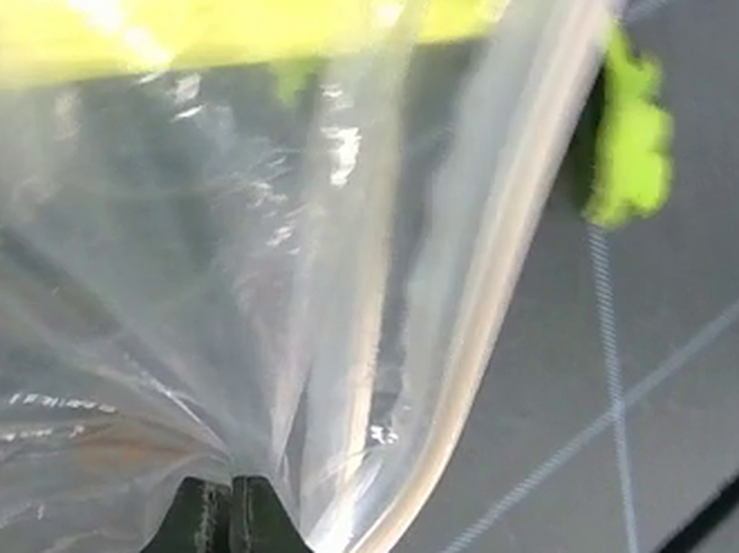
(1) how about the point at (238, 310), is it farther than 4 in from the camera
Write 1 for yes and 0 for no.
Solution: 1
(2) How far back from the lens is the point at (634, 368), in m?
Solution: 0.270
